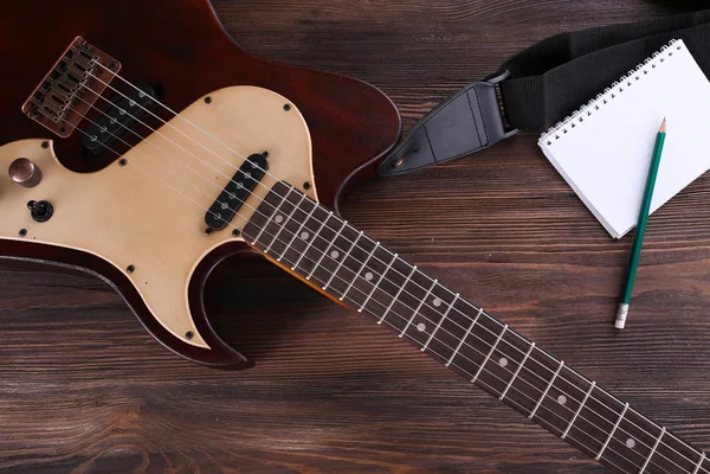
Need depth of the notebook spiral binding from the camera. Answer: 836 millimeters
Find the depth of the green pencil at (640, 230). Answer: 814 millimeters
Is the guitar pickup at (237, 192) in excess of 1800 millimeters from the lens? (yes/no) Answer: No
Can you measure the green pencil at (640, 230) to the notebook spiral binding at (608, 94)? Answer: 125 millimeters
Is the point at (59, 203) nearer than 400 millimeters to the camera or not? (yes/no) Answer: No
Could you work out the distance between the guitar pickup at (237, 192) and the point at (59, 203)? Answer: 148 millimeters
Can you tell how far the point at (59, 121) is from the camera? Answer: 783 millimeters
